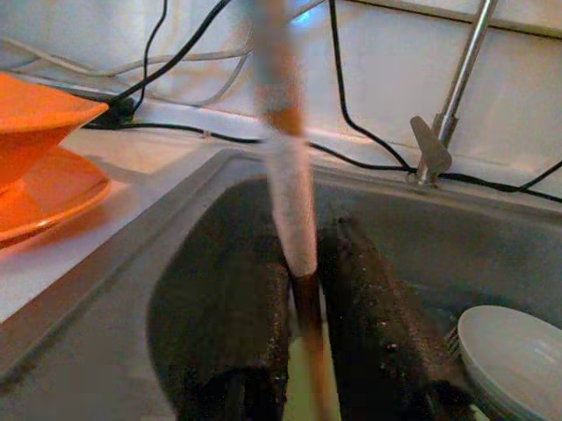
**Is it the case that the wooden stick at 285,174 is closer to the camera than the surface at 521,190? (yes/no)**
yes

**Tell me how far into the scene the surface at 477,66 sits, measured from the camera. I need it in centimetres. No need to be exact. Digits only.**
44

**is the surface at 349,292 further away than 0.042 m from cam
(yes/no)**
yes

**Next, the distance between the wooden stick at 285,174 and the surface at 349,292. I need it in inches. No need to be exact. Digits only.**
1

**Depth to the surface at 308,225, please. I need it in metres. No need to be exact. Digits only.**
0.07

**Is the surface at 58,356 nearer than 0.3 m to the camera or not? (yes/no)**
yes

